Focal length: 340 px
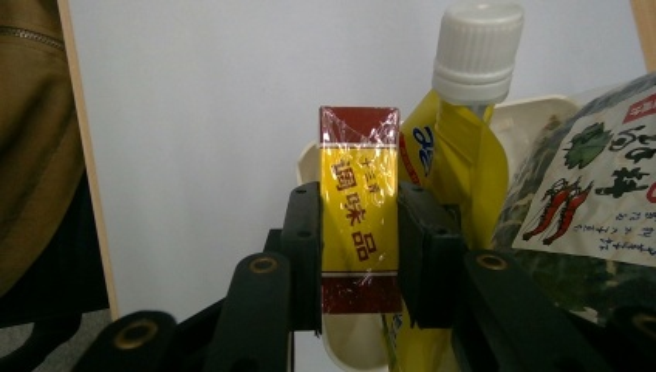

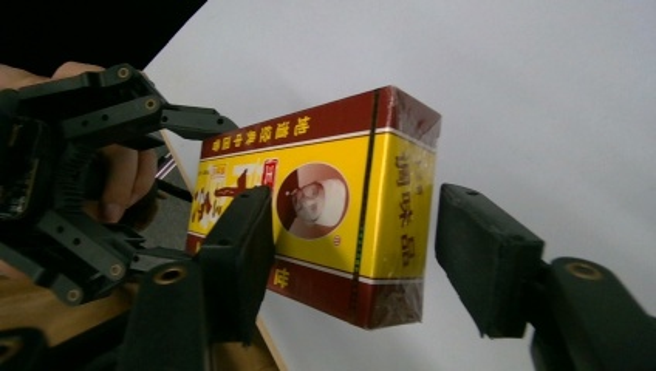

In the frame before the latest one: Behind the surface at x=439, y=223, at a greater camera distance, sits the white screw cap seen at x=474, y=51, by 2 cm.
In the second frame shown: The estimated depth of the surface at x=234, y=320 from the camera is 7 cm.
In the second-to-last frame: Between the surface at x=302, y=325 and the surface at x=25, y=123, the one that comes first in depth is the surface at x=302, y=325.
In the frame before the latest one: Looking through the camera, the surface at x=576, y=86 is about 32 cm away.
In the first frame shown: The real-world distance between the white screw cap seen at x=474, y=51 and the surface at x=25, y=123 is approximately 35 cm.
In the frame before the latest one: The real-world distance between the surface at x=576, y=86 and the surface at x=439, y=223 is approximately 33 cm.
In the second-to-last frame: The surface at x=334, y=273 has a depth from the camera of 10 cm.
